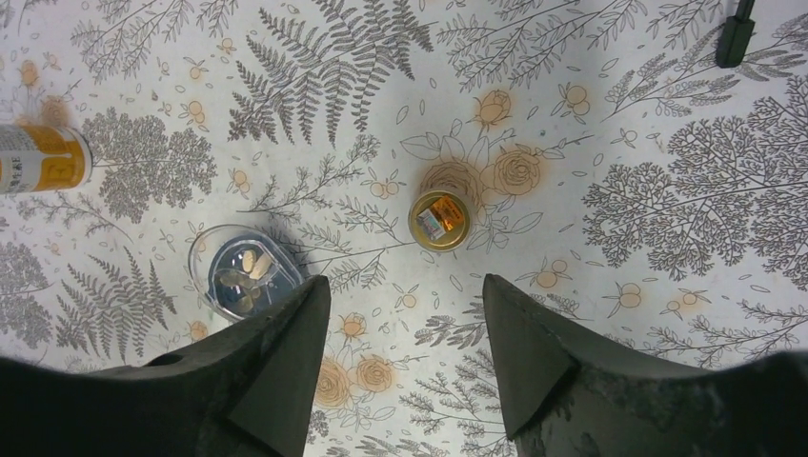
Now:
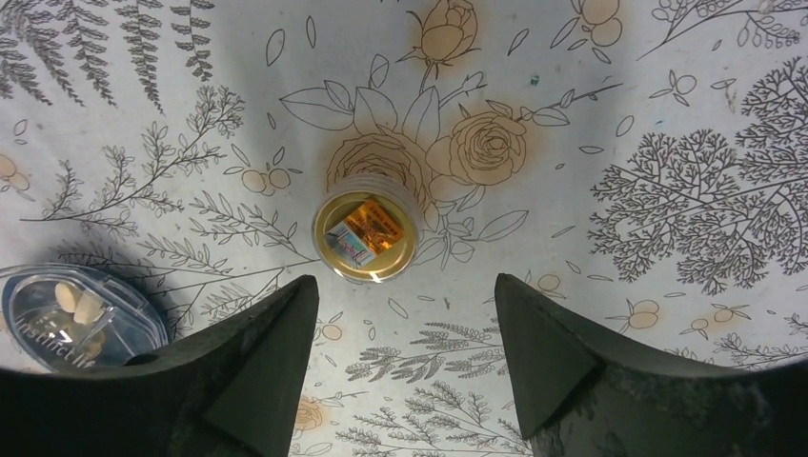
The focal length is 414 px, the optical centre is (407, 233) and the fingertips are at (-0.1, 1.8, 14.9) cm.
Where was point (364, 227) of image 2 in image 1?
[440, 212]
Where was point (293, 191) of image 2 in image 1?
[399, 196]
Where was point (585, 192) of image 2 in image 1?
[578, 201]
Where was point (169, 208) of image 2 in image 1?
[323, 206]
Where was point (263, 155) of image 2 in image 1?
[385, 174]
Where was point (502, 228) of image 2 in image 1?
[526, 224]
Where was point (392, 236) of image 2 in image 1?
[456, 219]
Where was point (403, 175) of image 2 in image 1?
[466, 187]
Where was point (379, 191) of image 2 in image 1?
[451, 193]
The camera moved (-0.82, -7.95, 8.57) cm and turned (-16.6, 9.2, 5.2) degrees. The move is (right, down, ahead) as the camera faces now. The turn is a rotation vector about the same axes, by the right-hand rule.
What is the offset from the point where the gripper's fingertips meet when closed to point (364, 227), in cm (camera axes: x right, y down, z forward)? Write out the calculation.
Match in image 1: (440, 212)
Lens distortion: small
With the camera's turn undone = (440, 212) rotated by (16.6, -9.2, -5.2) degrees = (365, 86)
Disparity in y = 86 - 227 = -141 px
Pixels from centre = 86 - 233 = -147 px
Depth = (focal length × move down - pixels from centre × move ahead) / disparity = (414 × (-7.95) - (-147) × 8.57) / (-141) = (-3291.3 - (-1259.79)) / (-141) = -2031.51 / (-141) = 14.4 cm
Right of the camera = (x - centre x) × depth / focal length = (364 - 407) × 14.4 / 414 = -1.5 cm
Down from the camera = (y - centre y) × depth / focal length = (227 - 233) × 14.4 / 414 = -0.2 cm
From the fingertips = (right, down, depth) - fingertips = (-1.5, -0.2, 14.4) - (-0.1, 1.8, 14.9) = (-1.4, -2.0, -0.5) cm
Between the fingers? maybe
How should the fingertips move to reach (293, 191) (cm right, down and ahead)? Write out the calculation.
Match in image 1: (399, 196)
Lens distortion: small
With the camera's turn undone = (399, 196) rotated by (16.6, -9.2, -5.2) degrees = (319, 70)
Disparity in y = 70 - 191 = -121 px
Pixels from centre = 70 - 233 = -163 px
Depth = (focal length × move down - pixels from centre × move ahead) / disparity = (414 × (-7.95) - (-163) × 8.57) / (-121) = (-3291.3 - (-1396.91)) / (-121) = -1894.39 / (-121) = 15.7 cm
Right of the camera = (x - centre x) × depth / focal length = (293 - 407) × 15.7 / 414 = -4.3 cm
Down from the camera = (y - centre y) × depth / focal length = (191 - 233) × 15.7 / 414 = -1.6 cm
From the fingertips = (right, down, depth) - fingertips = (-4.3, -1.6, 15.7) - (-0.1, 1.8, 14.9) = (-4.2, -3.4, 0.8) cm
Between the fingers? no
